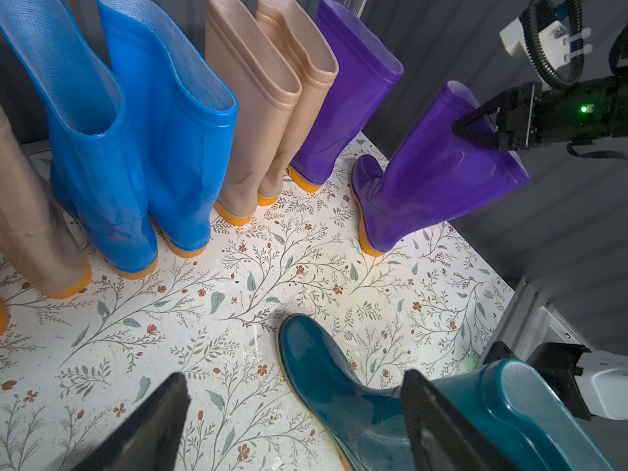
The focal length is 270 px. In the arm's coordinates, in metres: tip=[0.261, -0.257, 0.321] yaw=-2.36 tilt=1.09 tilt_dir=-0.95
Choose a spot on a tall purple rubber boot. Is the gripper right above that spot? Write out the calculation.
Tall purple rubber boot: at (442, 177)
Spot straight below the gripper: (223, 415)
Error right in the picture ≈ 0.270 m
Error up in the picture ≈ 0.279 m
Picture right, in the arm's axes = (cos(yaw), sin(yaw)) = (cos(-2.36), sin(-2.36)) = (-0.710, -0.704)
Picture up, in the arm's axes = (-sin(yaw), cos(yaw)) = (0.704, -0.710)
Move = error right × picture right + error up × picture up = 0.270 × (-0.710, -0.704) + 0.279 × (0.704, -0.710) = (0.005, -0.388) m
Goal = tip + move = (0.261, -0.257) + (0.005, -0.388) = (0.266, -0.645) m
Distance to move = √(0.005² + (-0.388)²) = 0.388 m
Lined up (within 0.02 m)? 0.388 ≥ 0.02, so no
